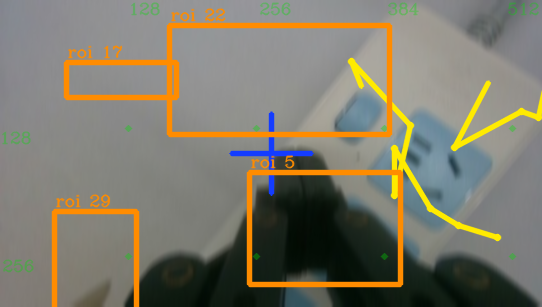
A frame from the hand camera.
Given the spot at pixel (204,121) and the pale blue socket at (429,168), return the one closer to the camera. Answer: pale blue socket at (429,168)
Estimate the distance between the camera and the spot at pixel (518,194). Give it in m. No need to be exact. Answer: 0.13
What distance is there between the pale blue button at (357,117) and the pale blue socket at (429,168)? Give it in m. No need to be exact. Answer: 0.03
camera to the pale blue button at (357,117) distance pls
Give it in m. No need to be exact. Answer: 0.11
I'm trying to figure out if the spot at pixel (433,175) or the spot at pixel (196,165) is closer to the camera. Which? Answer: spot at pixel (433,175)
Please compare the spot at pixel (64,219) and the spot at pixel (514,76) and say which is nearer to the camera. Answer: spot at pixel (514,76)
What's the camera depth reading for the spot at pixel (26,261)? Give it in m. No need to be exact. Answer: 0.16
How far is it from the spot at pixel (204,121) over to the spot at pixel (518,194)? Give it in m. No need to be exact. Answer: 0.16
